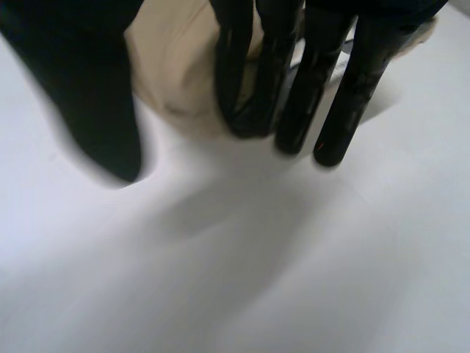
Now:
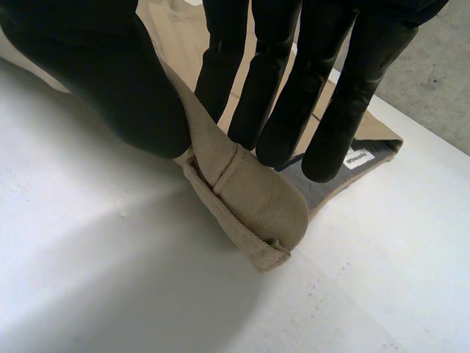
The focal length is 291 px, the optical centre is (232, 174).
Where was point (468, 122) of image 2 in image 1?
out of view
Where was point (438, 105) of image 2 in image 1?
out of view
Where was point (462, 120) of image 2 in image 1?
out of view
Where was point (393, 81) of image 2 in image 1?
out of view
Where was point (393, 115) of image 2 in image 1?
[458, 25]
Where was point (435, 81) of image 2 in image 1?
out of view
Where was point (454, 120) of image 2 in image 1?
out of view
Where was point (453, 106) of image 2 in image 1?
out of view
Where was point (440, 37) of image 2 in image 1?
out of view
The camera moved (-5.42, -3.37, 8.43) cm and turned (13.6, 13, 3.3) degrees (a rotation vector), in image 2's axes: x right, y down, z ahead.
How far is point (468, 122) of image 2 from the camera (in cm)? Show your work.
Same point in image 1: out of view, so can't triangulate
Depth ≈ 53.9 cm
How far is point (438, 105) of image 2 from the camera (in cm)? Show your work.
Same point in image 1: out of view, so can't triangulate
Depth ≈ 55.9 cm
